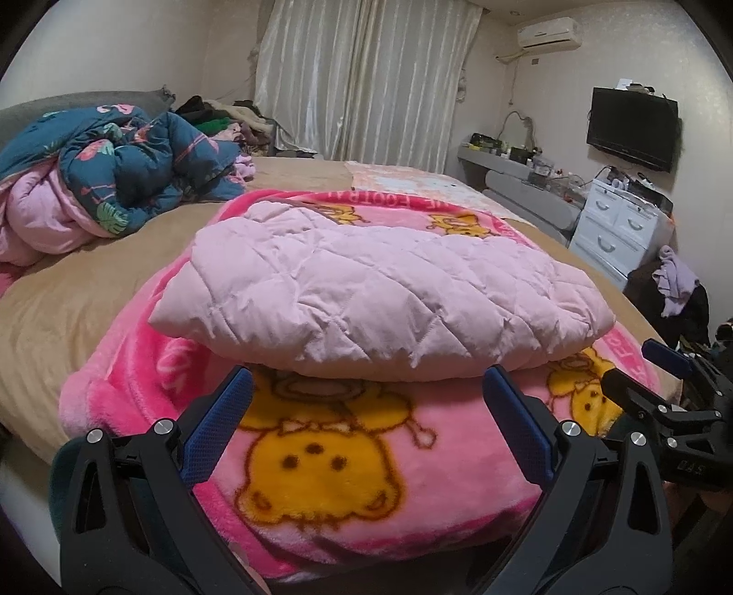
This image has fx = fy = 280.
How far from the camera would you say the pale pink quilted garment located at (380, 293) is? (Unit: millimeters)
Roughly 260 millimeters.
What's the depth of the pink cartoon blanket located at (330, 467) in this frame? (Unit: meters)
That's 0.21 meters.
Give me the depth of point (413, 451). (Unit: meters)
About 0.23 meters.
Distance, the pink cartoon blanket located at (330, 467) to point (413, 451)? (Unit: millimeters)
Around 80 millimeters.
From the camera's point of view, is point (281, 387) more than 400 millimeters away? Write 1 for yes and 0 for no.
0
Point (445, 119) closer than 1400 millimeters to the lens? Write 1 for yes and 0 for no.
0
